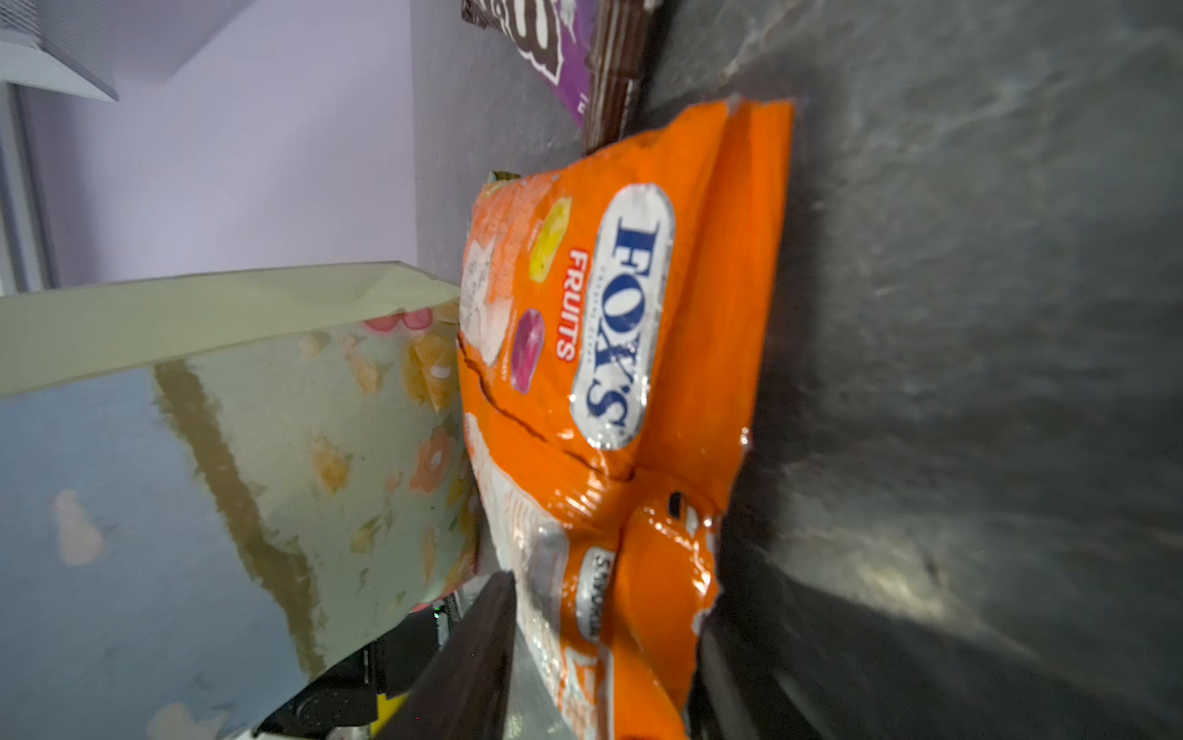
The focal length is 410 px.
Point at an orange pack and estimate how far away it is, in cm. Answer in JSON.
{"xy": [621, 253], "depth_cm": 6.5}
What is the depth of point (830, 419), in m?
0.066
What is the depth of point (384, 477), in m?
0.200
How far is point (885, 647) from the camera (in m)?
0.061
